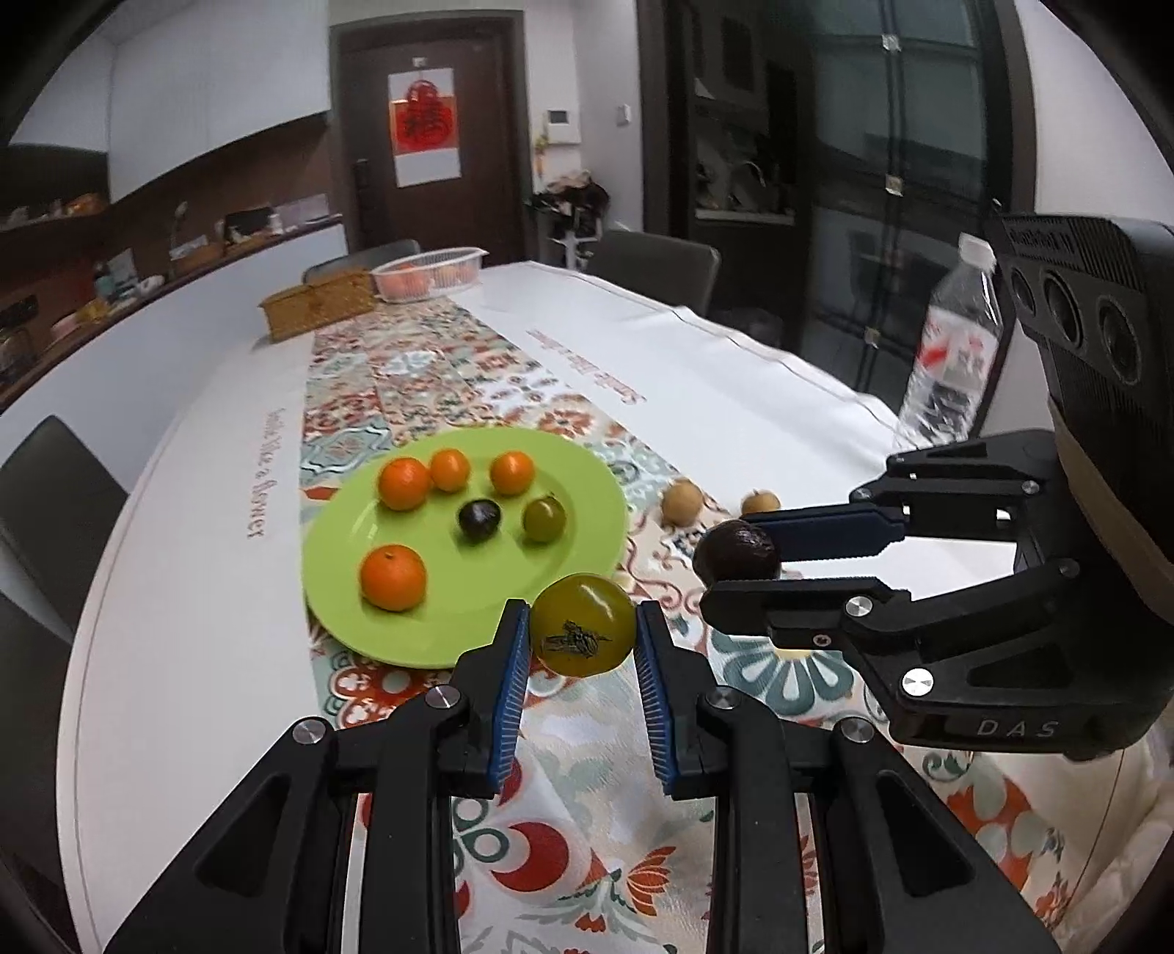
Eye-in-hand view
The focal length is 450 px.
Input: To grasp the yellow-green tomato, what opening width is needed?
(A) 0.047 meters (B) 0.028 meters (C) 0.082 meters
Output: B
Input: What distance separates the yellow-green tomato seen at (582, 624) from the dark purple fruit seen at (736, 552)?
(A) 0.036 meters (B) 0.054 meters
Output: B
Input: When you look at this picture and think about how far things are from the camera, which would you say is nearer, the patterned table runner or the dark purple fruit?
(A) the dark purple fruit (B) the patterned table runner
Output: A
